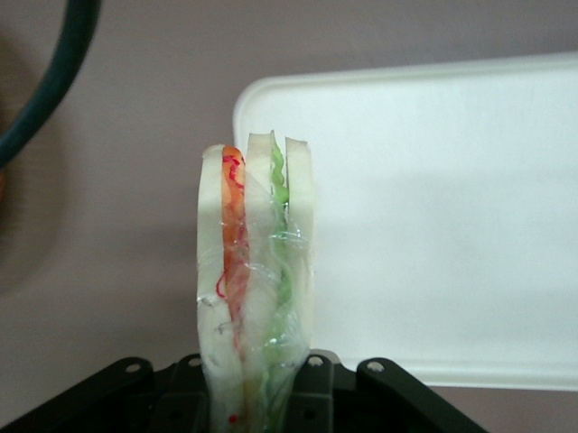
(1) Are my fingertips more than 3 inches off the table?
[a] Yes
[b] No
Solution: a
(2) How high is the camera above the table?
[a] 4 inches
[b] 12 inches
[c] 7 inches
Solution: b
